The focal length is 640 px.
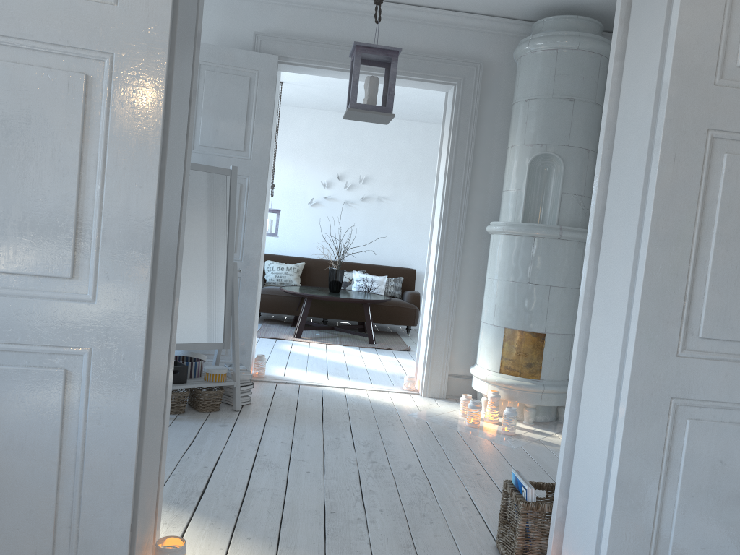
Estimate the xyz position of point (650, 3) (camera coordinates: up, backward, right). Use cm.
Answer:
(82, -183, 80)

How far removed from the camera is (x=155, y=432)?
1843 millimetres

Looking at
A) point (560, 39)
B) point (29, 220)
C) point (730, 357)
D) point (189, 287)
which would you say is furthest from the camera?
point (560, 39)

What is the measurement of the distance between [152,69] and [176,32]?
0.49 feet

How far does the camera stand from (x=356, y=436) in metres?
3.66

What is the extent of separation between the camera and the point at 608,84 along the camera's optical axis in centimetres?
203

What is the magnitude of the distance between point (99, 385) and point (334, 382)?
3.39 metres

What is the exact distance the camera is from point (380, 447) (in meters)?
3.50

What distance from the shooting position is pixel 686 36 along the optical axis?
1653mm

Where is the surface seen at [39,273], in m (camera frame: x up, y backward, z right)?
(0.04, -1.55, -0.80)

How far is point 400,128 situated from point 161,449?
286 inches

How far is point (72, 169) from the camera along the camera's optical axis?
154cm

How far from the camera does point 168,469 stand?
2.88 meters

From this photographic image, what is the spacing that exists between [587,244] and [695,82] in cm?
58

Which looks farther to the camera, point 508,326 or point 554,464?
point 508,326

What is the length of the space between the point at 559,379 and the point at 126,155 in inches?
136

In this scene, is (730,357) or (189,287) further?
(189,287)

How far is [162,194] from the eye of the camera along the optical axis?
1669 mm

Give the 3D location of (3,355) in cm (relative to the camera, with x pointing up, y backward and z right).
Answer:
(-16, -155, -89)

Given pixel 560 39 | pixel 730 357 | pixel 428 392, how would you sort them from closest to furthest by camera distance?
pixel 730 357
pixel 560 39
pixel 428 392

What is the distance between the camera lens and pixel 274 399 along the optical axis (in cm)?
429

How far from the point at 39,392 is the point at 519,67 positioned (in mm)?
3869

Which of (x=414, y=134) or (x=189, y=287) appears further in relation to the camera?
(x=414, y=134)
